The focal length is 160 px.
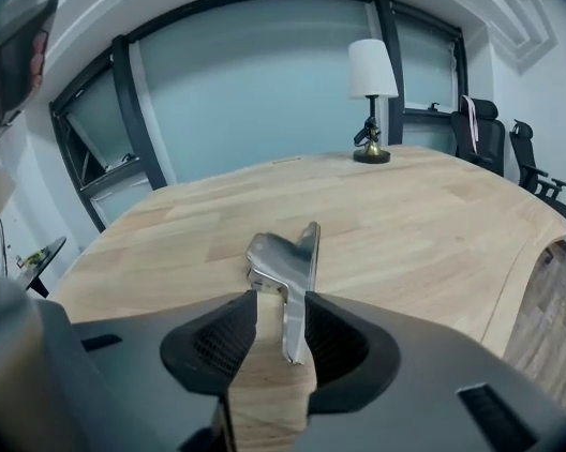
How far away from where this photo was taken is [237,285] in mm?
182

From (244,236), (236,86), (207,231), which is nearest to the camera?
(244,236)

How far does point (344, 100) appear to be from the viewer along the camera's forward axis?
836mm

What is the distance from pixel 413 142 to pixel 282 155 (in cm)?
108.1

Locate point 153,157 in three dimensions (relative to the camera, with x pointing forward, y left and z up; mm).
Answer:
(837, 847, 433)

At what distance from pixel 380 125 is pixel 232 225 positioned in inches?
48.82

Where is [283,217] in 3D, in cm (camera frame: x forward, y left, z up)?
(28.7, -0.1, 1.4)

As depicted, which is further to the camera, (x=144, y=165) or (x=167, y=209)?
(x=144, y=165)

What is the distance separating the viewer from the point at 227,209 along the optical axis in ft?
1.154

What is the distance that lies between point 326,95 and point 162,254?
114.0 centimetres

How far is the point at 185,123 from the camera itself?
805 millimetres

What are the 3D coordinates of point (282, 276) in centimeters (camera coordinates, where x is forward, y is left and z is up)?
(15.7, 0.0, -5.0)

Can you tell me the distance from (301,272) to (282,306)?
0.129 ft

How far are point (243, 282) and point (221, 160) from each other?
3.264 feet

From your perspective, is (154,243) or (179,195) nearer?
(154,243)

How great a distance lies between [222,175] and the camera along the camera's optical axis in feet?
2.075

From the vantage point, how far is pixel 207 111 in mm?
791

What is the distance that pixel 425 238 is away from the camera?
183 mm

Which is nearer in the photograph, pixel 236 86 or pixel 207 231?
pixel 207 231

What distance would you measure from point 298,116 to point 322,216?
2.949ft

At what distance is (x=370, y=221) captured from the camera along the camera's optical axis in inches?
9.31

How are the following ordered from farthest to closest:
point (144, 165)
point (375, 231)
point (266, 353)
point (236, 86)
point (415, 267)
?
point (144, 165) > point (236, 86) > point (375, 231) > point (415, 267) > point (266, 353)

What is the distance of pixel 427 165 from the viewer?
402mm
